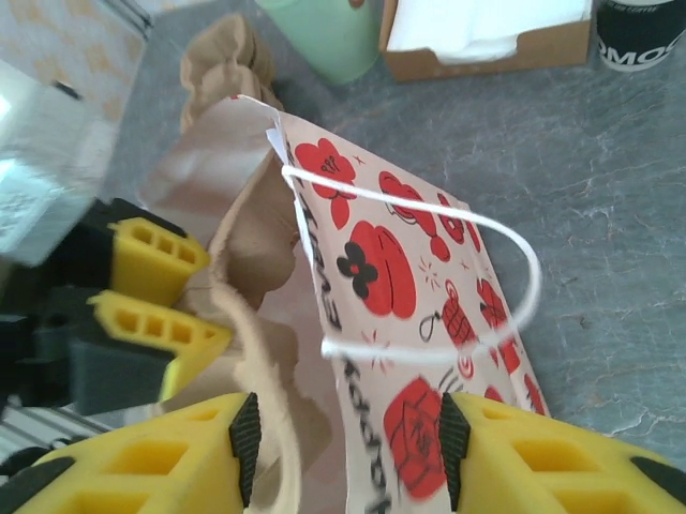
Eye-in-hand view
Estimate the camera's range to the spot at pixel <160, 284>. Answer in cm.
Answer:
21 centimetres
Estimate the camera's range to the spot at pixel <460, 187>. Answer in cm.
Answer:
44 centimetres
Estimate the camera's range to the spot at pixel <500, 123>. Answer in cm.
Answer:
44 centimetres
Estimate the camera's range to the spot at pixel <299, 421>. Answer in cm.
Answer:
16 centimetres
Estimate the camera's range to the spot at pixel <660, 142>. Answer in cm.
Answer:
37 centimetres
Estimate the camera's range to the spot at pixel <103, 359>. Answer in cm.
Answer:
16 centimetres
